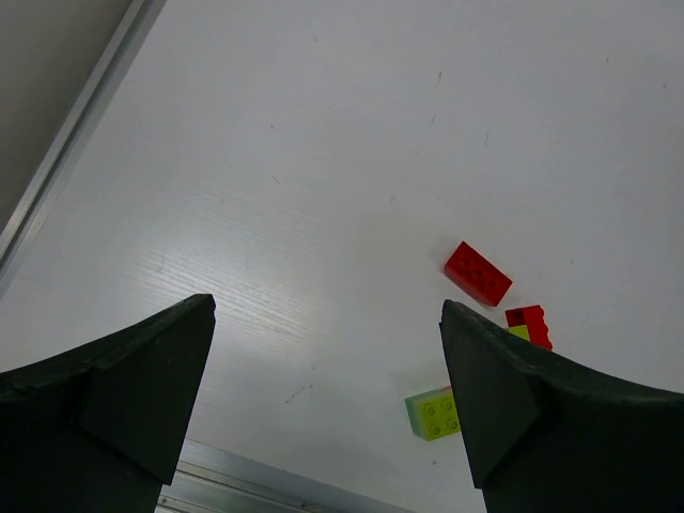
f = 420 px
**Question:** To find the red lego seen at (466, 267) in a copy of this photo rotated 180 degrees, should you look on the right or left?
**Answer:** left

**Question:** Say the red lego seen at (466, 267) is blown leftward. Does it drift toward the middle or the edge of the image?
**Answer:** the middle

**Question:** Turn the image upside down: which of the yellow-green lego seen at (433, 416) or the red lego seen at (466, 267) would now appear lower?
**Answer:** the red lego

